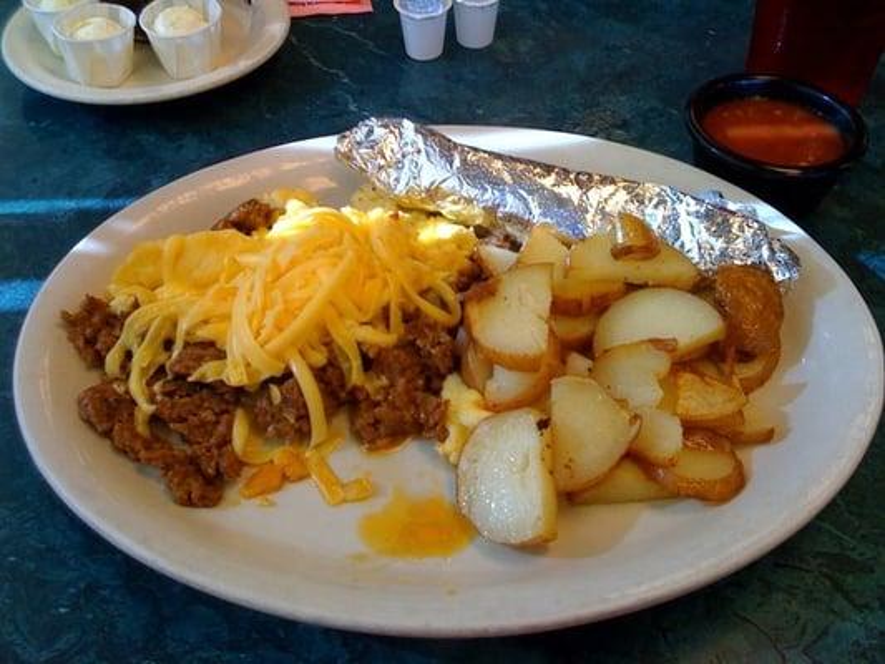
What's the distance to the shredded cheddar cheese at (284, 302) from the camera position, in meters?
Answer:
0.521
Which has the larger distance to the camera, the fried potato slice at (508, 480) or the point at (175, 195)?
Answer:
point at (175, 195)
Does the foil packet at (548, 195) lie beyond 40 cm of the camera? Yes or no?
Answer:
Yes.
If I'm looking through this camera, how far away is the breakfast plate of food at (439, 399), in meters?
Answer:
0.525
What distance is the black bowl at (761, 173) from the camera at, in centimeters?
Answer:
58.8
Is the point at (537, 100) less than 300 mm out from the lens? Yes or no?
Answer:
No.
